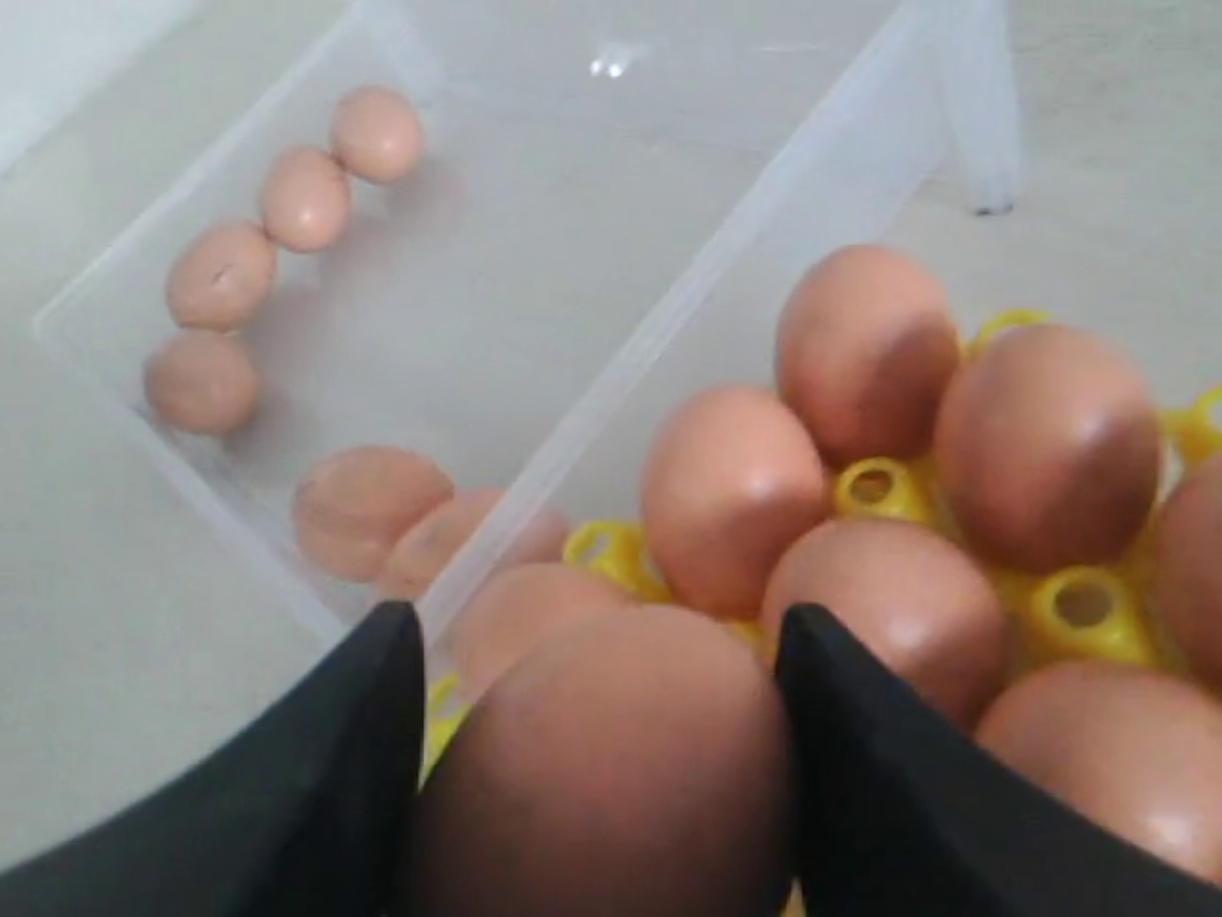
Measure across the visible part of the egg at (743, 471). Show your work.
True span ≈ 4.6 cm
Endpoints: (667, 582), (786, 409)
Span in the image = √((786 - 667)² + (582 - 409)²) = 210 px
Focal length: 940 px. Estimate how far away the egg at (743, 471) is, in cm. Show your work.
Distance from the camera = focal length · true span / span in the image = 940 · 4.6 / 210 = 20.6 cm
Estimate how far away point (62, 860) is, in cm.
6.5
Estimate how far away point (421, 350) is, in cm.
39.3
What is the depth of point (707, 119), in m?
0.394
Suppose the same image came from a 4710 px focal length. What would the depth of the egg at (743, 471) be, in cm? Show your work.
Distance from the camera = focal length · true span / span in the image = 4710 · 4.6 / 210 = 103.2 cm
